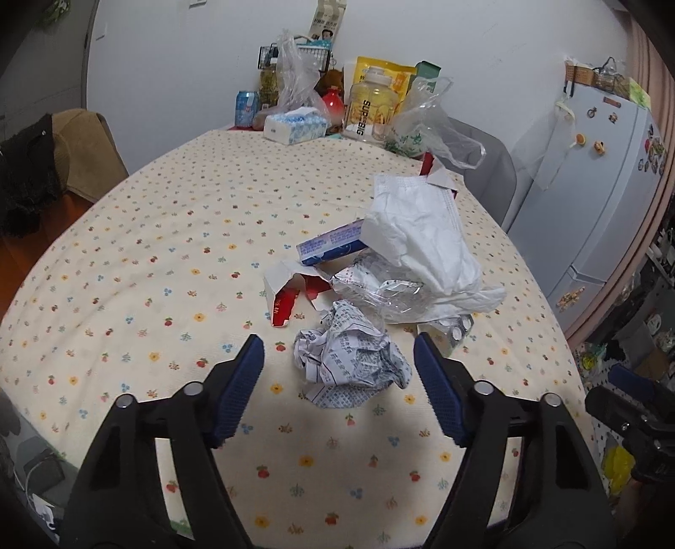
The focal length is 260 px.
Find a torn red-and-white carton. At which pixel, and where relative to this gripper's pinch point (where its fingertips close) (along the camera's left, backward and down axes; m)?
(287, 296), offset (0.039, -0.073, -0.015)

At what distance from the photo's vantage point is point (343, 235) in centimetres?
19.7

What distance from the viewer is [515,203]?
1.16m

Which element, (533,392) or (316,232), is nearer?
(533,392)

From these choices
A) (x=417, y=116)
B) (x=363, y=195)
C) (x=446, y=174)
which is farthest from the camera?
(x=417, y=116)

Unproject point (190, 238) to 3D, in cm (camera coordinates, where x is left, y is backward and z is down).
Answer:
(15.3, -23.9, -3.4)

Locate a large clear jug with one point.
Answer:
[371,112]

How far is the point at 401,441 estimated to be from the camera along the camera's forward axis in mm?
135

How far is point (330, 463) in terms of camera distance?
0.12 meters

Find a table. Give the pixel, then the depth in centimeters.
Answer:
(127, 262), 19.4 centimeters

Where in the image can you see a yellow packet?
(392, 74)

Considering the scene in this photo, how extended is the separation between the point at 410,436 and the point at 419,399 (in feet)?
0.10

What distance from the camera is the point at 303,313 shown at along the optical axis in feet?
0.66

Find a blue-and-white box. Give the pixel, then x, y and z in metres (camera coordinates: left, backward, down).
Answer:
(329, 247), at (0.006, -0.199, -0.018)

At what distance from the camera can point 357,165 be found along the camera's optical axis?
494 millimetres

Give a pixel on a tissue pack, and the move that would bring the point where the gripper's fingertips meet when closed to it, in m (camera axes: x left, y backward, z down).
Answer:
[295, 125], offset (0.091, -0.373, -0.354)

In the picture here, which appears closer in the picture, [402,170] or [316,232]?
[316,232]

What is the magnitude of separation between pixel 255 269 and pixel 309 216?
0.11m

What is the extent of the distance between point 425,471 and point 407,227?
158 mm

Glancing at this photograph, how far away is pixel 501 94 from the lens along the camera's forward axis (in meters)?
0.81

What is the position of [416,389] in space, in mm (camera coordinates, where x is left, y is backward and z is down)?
(-56, -165, 85)

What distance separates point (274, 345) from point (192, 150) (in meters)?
0.48

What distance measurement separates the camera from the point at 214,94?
0.86 metres
